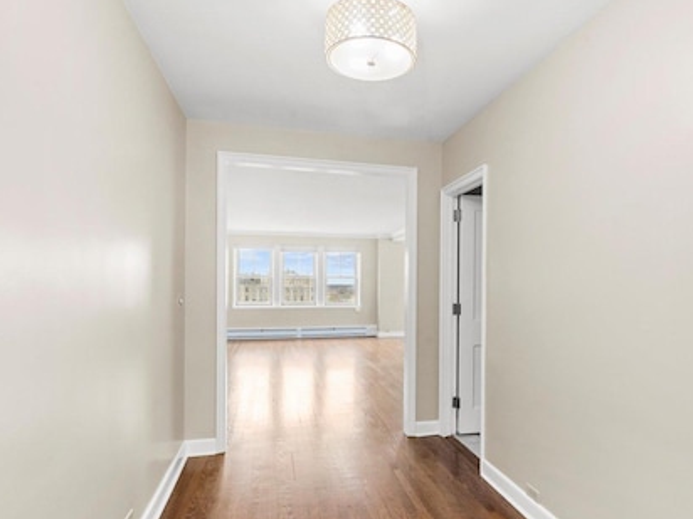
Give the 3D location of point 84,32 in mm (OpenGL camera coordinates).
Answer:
(-860, 751, -1682)

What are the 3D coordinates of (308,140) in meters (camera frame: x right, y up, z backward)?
(-0.27, 0.90, -3.61)

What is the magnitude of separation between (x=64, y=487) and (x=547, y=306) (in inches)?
82.8

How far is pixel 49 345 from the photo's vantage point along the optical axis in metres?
1.38

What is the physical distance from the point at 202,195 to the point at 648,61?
9.29 feet

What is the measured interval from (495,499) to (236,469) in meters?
1.70

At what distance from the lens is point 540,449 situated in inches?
88.1

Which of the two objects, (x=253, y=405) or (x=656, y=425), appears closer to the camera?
(x=656, y=425)

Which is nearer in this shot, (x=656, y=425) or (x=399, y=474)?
(x=656, y=425)

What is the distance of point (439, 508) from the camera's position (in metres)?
2.44

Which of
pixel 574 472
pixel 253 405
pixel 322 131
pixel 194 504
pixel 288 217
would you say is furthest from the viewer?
pixel 288 217

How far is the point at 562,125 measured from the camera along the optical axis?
217 cm

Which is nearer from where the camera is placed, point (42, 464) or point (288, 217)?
point (42, 464)

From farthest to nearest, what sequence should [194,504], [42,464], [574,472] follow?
[194,504], [574,472], [42,464]

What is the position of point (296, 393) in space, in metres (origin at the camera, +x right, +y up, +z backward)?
(-0.55, -1.55, -5.23)

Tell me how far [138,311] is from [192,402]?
4.51 ft

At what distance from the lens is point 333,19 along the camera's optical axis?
178 centimetres

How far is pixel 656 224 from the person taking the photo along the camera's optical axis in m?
1.59

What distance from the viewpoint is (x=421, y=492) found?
2629 mm

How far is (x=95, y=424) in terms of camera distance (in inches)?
66.6

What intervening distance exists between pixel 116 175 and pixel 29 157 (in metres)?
0.66

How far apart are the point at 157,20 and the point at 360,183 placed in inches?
133

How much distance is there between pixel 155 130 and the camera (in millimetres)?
2583
